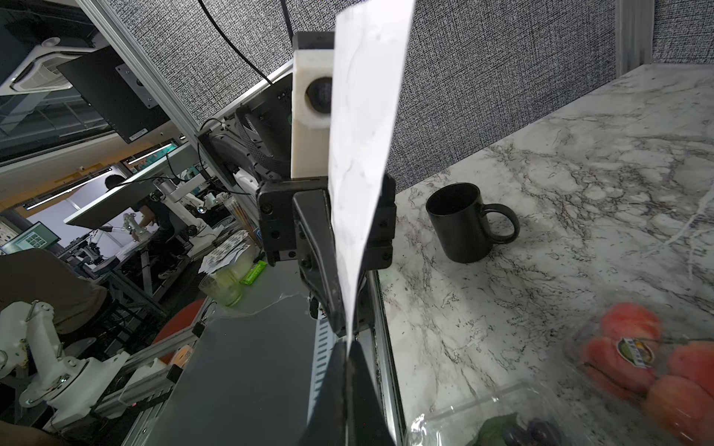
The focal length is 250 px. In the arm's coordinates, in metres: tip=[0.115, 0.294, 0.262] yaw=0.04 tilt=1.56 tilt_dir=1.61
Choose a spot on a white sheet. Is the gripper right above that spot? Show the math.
White sheet: at (373, 26)
Going straight down, the gripper lands: below the image
Gap right in the image ≈ 0.052 m
Gap up in the image ≈ 0.016 m
Image right, in the arm's axes = (cos(yaw), sin(yaw)) = (cos(0.04), sin(0.04)) = (0.999, 0.040)
Image up, in the arm's axes = (-sin(yaw), cos(yaw)) = (-0.040, 0.999)
Move = gap right × image right + gap up × image up = 0.052 × (0.999, 0.040) + 0.016 × (-0.040, 0.999) = (0.051, 0.018) m
Goal = tip + move = (0.115, 0.294) + (0.051, 0.018) = (0.166, 0.312) m
Distance to move = √(0.051² + 0.018²) = 0.054 m
Lined up (within 0.02 m)? 0.054 ≥ 0.02, so no
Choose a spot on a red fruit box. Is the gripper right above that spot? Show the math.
Red fruit box: at (638, 350)
Going straight down, the gripper lands: below the image
Gap right in the image ≈ 0.171 m
Gap up in the image ≈ 0.083 m
Image right, in the arm's axes = (cos(yaw), sin(yaw)) = (cos(0.04), sin(0.04)) = (0.999, 0.040)
Image up, in the arm's axes = (-sin(yaw), cos(yaw)) = (-0.040, 0.999)
Move = gap right × image right + gap up × image up = 0.171 × (0.999, 0.040) + 0.083 × (-0.040, 0.999) = (0.168, 0.090) m
Goal = tip + move = (0.115, 0.294) + (0.168, 0.090) = (0.283, 0.384) m
Distance to move = √(0.168² + 0.090²) = 0.191 m
Lined up (within 0.02 m)? 0.191 ≥ 0.02, so no
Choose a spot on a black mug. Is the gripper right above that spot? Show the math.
Black mug: at (452, 219)
Going straight down, the gripper lands: below the image
Gap right in the image ≈ 0.098 m
Gap up in the image ≈ 0.281 m
Image right, in the arm's axes = (cos(yaw), sin(yaw)) = (cos(0.04), sin(0.04)) = (0.999, 0.040)
Image up, in the arm's axes = (-sin(yaw), cos(yaw)) = (-0.040, 0.999)
Move = gap right × image right + gap up × image up = 0.098 × (0.999, 0.040) + 0.281 × (-0.040, 0.999) = (0.087, 0.285) m
Goal = tip + move = (0.115, 0.294) + (0.087, 0.285) = (0.202, 0.579) m
Distance to move = √(0.087² + 0.285²) = 0.298 m
Lined up (within 0.02 m)? 0.298 ≥ 0.02, so no
